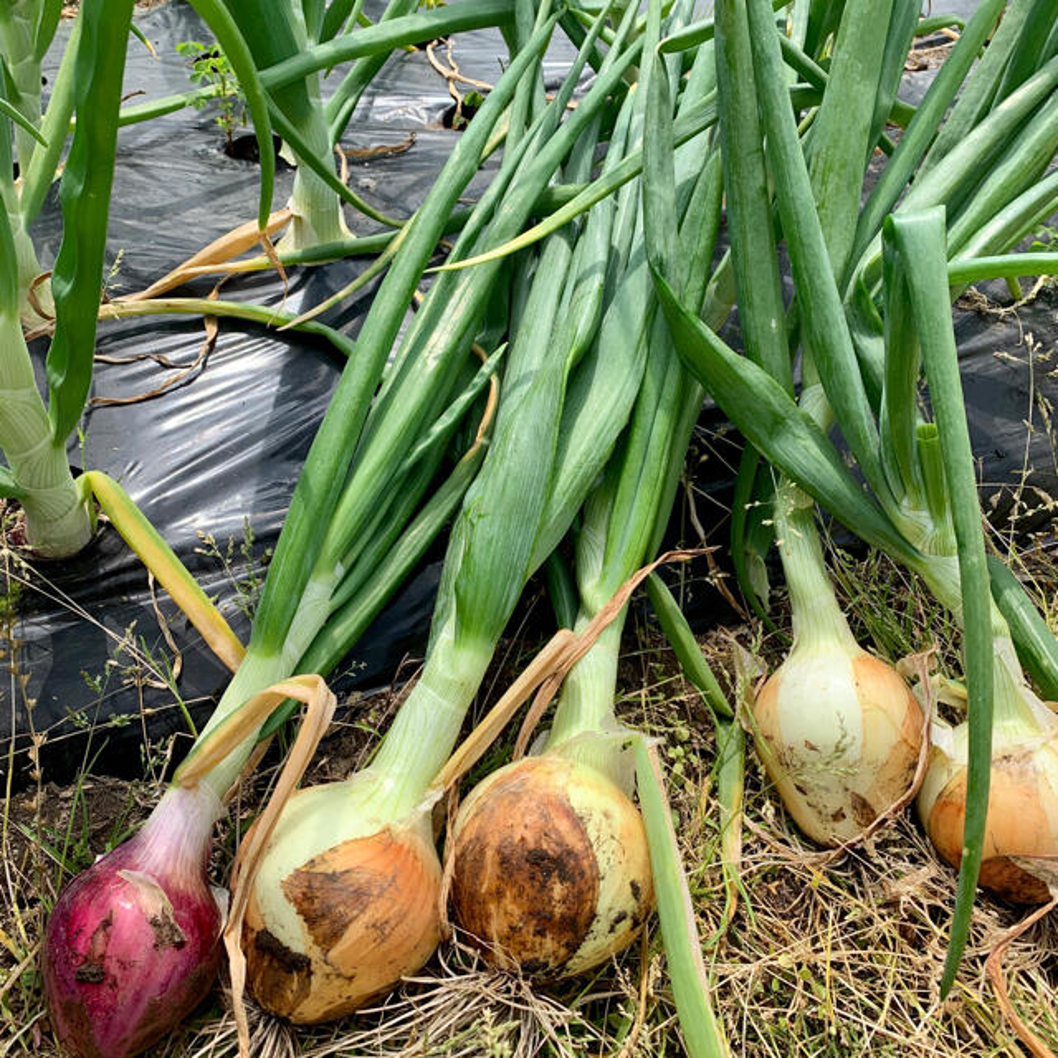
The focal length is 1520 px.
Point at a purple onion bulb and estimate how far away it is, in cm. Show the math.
Pixel: (136, 934)
Endpoints: (83, 1057), (202, 786)
Apparent size = √((202 − 83)² + (1057 − 786)²) = 296 px
Real size ≈ 11.6 cm
Depth = focal length × real size / apparent size = 1520 × 11.6 / 296 = 59.6 cm
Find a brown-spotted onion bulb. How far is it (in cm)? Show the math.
Pixel: (551, 863)
Endpoints: (538, 976), (567, 743)
Apparent size = √((567 − 538)² + (976 − 743)²) = 235 px
Real size ≈ 9.4 cm
Depth = focal length × real size / apparent size = 1520 × 9.4 / 235 = 60.8 cm
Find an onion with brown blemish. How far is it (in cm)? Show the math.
Pixel: (832, 703)
Endpoints: (786, 481), (855, 835)
Apparent size = √((855 − 786)² + (835 − 481)²) = 361 px
Real size ≈ 15.9 cm
Depth = focal length × real size / apparent size = 1520 × 15.9 / 361 = 66.9 cm
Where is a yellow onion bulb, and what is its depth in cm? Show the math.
Pixel: (339, 903)
Endpoints: (293, 1019), (372, 777)
Apparent size = √((372 − 293)² + (1019 − 777)²) = 255 px
Real size ≈ 10.1 cm
Depth = focal length × real size / apparent size = 1520 × 10.1 / 255 = 60.2 cm
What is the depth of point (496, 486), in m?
0.649
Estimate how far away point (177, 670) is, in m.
0.717
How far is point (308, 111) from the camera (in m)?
0.848
